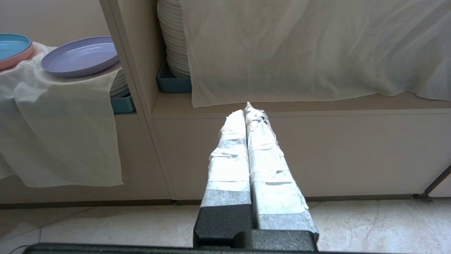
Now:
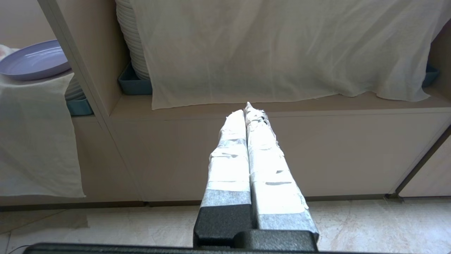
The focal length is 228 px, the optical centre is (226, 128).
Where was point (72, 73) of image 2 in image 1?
[116, 70]
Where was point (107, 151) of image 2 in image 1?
[144, 148]
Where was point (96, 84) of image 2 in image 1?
[142, 81]
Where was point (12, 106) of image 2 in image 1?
[58, 103]
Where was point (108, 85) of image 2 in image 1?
[150, 82]
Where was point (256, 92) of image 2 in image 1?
[295, 92]
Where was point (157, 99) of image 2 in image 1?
[197, 97]
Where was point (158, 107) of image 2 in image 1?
[198, 105]
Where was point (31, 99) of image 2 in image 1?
[77, 96]
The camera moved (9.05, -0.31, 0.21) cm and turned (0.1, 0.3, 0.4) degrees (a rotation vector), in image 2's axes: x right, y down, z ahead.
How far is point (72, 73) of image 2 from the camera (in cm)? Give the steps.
Match in image 1: (116, 70)
Lens distortion: small
Without the rotation = (116, 70) rotated by (-0.1, -0.3, -0.4) degrees = (114, 71)
Shift in x = 114 - 72 = 42 px
Pixels from centre = 114 - 226 = -112 px
Depth = (focal length × move right - pixels from centre × move ahead) / shift = (228 × 9.05 - (-112) × 0.21) / 42 = (2063.4 - (-23.52)) / 42 = 2086.92 / 42 = 49.7 cm
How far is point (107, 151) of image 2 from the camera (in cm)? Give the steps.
Match in image 1: (144, 148)
Lens distortion: small
Without the rotation = (144, 148) rotated by (-0.1, -0.3, -0.4) degrees = (143, 149)
Shift in x = 143 - 107 = 36 px
Pixels from centre = 143 - 226 = -83 px
Depth = (focal length × move right - pixels from centre × move ahead) / shift = (228 × 9.05 - (-83) × 0.21) / 36 = (2063.4 - (-17.43)) / 36 = 2080.83 / 36 = 57.8 cm
